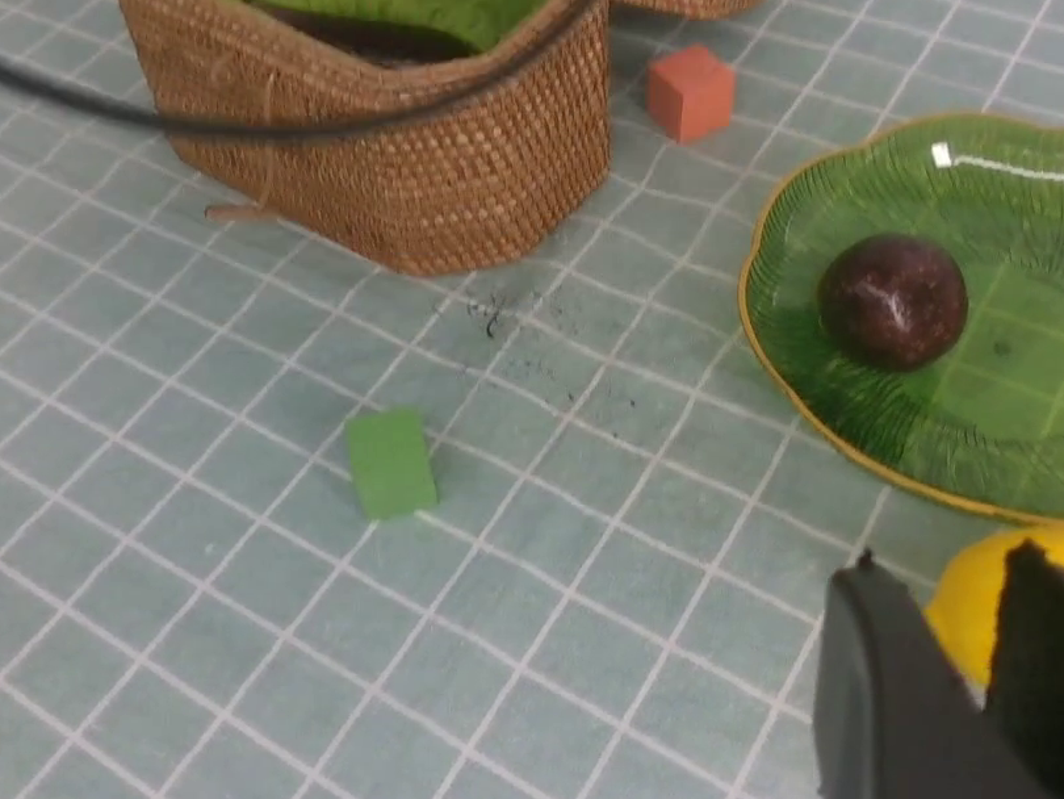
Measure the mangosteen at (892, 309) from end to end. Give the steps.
Actual span: about 6.1 cm
Endpoints: (892, 234), (892, 371)
Span in pixels = 371 - 234 = 137 px
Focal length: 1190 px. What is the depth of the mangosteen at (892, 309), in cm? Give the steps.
Distance = focal length * actual span / span in pixels = 1190 * 6.1 / 137 = 53.0 cm
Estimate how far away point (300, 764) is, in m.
0.480
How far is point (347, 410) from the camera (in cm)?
59.2
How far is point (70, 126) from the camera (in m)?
0.764
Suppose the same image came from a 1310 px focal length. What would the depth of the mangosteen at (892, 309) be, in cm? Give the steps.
Distance = focal length * actual span / span in pixels = 1310 * 6.1 / 137 = 58.3 cm
